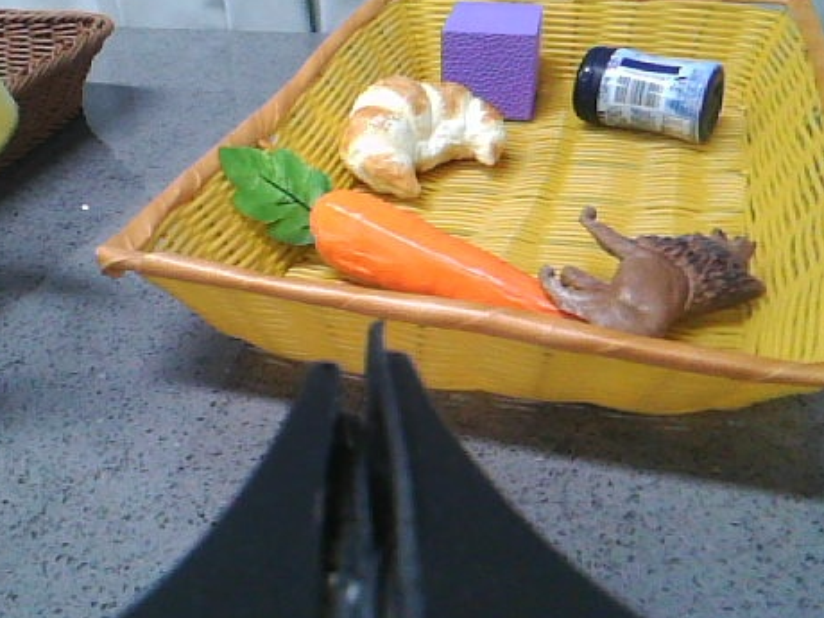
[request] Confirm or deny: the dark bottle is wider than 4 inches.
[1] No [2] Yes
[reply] [1]
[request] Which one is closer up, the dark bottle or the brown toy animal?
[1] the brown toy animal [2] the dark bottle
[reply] [1]
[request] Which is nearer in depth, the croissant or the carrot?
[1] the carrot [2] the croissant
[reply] [1]
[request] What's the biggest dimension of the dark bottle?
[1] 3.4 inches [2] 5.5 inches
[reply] [1]
